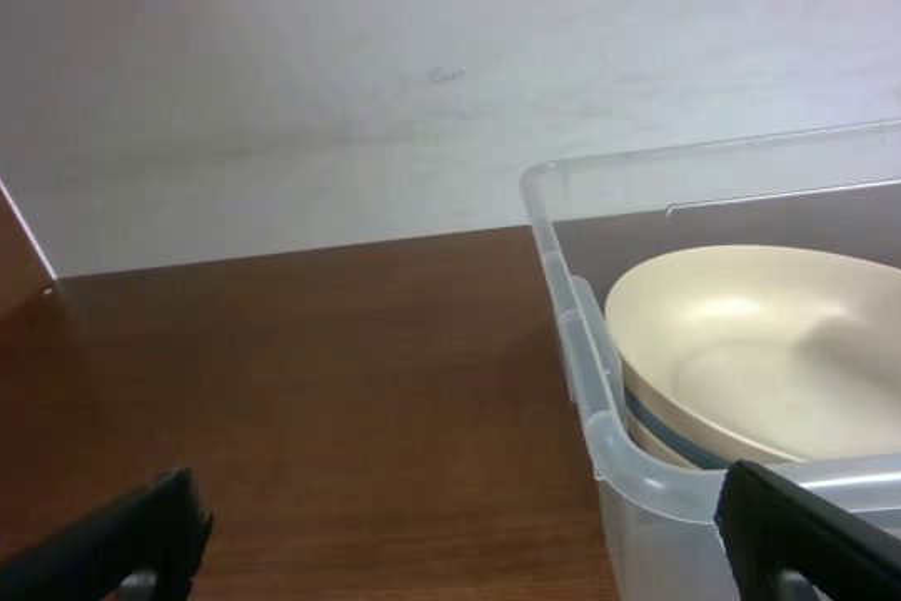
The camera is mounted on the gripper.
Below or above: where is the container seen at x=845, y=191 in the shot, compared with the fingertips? Above.
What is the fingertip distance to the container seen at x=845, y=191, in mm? 387 mm.
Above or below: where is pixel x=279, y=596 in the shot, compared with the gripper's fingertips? Below.
